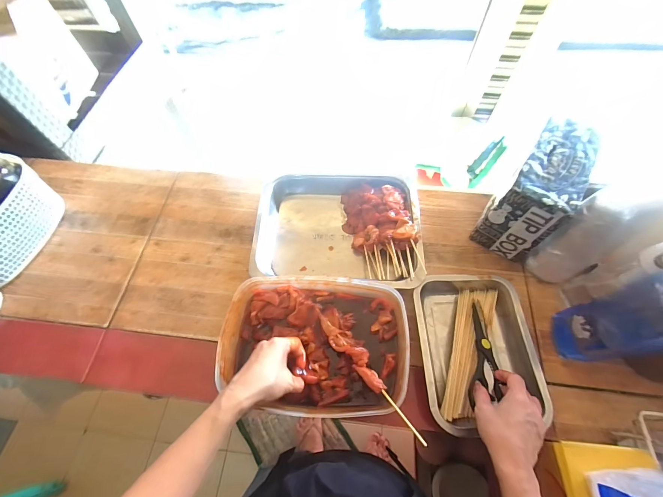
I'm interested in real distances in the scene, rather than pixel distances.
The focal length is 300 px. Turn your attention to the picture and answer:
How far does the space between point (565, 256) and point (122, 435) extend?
1.653 m

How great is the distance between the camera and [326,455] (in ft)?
1.350

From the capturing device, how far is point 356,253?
0.647 meters

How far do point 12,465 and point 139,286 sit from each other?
119.9 centimetres

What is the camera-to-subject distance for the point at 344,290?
51.1 cm

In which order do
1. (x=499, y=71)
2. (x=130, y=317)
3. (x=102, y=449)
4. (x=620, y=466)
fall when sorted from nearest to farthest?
(x=620, y=466)
(x=130, y=317)
(x=499, y=71)
(x=102, y=449)

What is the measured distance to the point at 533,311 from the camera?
22.17 inches

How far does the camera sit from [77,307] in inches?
22.84

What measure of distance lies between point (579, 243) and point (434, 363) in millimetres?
317

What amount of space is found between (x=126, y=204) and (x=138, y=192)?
39 mm

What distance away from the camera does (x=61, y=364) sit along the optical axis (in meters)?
0.533

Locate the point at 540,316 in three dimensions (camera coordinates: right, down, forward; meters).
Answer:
(0.396, 0.128, 0.560)

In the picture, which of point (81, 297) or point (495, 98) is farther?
point (495, 98)

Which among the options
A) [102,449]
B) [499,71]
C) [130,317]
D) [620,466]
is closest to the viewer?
[620,466]

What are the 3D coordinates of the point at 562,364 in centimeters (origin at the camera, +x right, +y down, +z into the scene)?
(40.6, 20.4, 52.0)

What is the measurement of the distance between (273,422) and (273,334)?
900 mm

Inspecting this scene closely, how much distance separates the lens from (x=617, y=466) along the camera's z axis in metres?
0.369

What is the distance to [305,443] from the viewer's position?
1.093m

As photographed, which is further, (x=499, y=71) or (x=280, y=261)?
(x=499, y=71)

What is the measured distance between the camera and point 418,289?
542mm

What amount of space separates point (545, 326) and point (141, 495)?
64.6cm

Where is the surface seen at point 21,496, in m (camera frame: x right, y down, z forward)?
(-1.006, 0.806, 0.962)
